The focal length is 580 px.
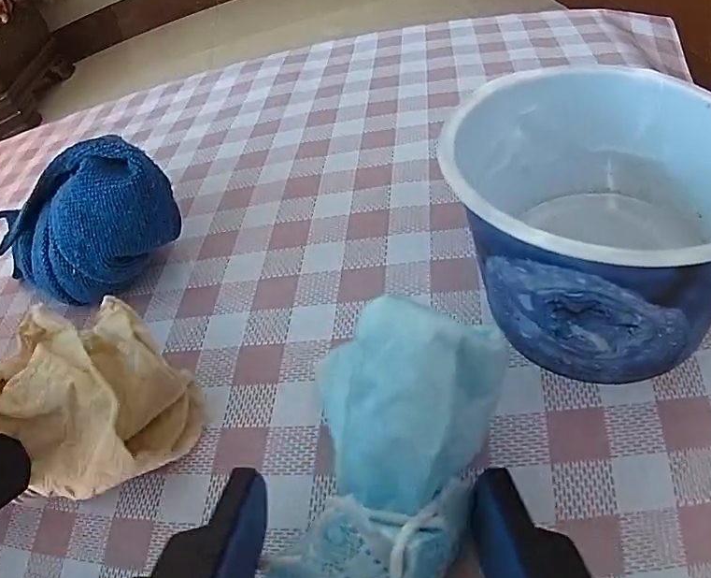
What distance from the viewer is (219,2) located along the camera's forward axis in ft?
7.371

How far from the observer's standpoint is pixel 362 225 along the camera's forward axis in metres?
0.202

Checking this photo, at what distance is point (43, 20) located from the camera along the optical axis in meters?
2.050

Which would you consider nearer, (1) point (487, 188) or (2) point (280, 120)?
(1) point (487, 188)

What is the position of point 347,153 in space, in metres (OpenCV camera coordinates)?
(-0.004, -0.057, 0.239)

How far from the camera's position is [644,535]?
0.347ft

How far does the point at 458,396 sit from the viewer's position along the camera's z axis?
0.106 meters

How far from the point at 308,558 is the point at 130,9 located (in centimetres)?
263.6

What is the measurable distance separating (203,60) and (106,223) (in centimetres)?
178.0

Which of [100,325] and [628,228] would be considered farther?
[628,228]

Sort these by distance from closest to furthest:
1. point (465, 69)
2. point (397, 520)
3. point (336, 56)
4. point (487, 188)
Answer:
point (397, 520) < point (487, 188) < point (465, 69) < point (336, 56)

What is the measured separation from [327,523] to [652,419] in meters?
0.082

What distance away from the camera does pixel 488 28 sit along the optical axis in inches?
12.13

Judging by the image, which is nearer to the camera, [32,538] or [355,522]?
[355,522]

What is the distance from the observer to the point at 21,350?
0.496 ft

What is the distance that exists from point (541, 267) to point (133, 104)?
1.105 ft

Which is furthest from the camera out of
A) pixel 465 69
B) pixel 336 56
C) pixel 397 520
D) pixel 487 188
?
pixel 336 56

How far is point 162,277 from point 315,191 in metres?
0.068

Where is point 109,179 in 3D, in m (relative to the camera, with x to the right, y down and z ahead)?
(-0.080, -0.037, 0.173)

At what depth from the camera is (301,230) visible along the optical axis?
8.22 inches

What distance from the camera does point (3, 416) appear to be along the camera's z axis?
139mm

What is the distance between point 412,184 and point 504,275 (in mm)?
92

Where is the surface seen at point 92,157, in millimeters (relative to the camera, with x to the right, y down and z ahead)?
(-89, -46, 177)
